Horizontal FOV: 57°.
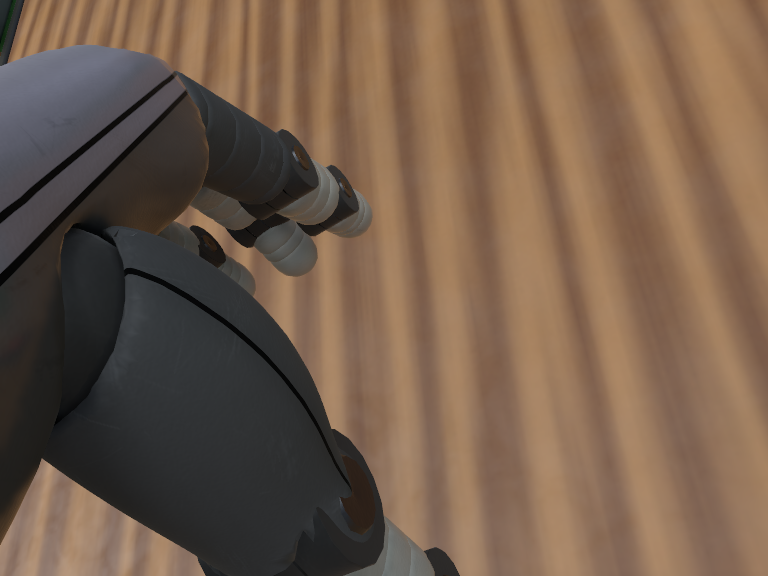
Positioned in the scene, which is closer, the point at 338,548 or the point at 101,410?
the point at 101,410

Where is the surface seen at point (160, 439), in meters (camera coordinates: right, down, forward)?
(-0.024, 0.016, 0.076)

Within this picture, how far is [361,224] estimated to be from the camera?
200 mm

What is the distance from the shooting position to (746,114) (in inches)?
16.38

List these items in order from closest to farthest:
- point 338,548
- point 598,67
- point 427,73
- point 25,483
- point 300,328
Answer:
point 25,483, point 338,548, point 598,67, point 300,328, point 427,73

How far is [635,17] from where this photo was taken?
19.22 inches

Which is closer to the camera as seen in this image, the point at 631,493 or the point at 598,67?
the point at 631,493

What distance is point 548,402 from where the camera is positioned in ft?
1.333

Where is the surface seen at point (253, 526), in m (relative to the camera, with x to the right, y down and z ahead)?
(-0.016, 0.030, 0.087)

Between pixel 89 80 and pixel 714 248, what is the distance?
374 millimetres

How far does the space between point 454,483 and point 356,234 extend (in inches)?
10.07

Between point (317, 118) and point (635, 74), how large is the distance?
0.904ft

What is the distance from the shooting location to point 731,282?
0.381 meters

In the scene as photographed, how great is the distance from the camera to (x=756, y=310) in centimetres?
36.8

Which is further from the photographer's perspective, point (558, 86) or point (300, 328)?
point (300, 328)

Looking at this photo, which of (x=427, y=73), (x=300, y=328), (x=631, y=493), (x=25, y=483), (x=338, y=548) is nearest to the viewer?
(x=25, y=483)

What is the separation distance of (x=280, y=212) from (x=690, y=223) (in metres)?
0.311

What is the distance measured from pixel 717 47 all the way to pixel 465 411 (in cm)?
27.9

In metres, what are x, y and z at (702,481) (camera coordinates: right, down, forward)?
(0.158, 0.096, 0.348)

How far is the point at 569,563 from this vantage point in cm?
36.5

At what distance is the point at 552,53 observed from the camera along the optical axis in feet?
1.687

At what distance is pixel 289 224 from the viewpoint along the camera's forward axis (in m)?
0.202

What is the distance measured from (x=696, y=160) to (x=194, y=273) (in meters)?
0.405
